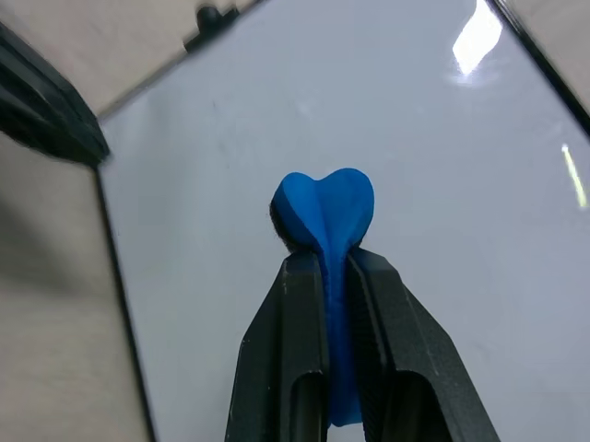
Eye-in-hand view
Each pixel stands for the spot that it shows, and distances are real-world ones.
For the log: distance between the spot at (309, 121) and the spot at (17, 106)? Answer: 111 millimetres
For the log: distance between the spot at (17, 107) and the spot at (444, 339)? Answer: 154 millimetres
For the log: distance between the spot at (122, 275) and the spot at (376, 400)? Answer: 174 millimetres
